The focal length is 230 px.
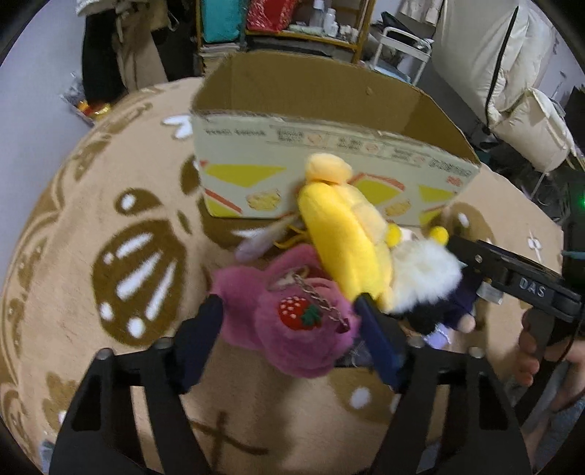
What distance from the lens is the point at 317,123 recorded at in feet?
0.39

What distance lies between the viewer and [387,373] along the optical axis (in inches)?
2.67

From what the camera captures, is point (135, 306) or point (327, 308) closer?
point (327, 308)

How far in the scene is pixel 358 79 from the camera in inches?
8.12

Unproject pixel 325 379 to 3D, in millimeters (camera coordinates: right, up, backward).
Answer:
(30, -119, -162)

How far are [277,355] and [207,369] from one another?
3.54 inches

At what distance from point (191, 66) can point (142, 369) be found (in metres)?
1.18

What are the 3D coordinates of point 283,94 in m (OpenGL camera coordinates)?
(-0.007, 0.169, -0.225)

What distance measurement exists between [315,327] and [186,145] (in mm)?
255

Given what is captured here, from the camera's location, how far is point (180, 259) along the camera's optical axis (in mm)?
188

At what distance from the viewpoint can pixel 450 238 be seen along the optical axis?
6.21 inches

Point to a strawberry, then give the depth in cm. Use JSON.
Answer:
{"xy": [293, 322], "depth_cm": 10.2}

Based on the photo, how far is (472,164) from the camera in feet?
0.46

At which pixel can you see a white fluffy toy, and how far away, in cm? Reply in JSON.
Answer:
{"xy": [424, 278], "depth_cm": 11.4}

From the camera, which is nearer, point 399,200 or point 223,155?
point 223,155

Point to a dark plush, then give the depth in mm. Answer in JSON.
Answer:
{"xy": [450, 311], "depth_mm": 117}

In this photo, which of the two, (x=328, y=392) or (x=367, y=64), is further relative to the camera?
(x=367, y=64)

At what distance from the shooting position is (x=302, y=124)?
117 mm

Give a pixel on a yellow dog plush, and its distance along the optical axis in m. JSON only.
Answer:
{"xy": [347, 241], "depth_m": 0.106}

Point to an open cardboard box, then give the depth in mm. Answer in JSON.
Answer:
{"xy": [286, 152], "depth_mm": 136}

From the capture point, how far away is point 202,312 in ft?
0.30

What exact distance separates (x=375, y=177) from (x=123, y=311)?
244 mm
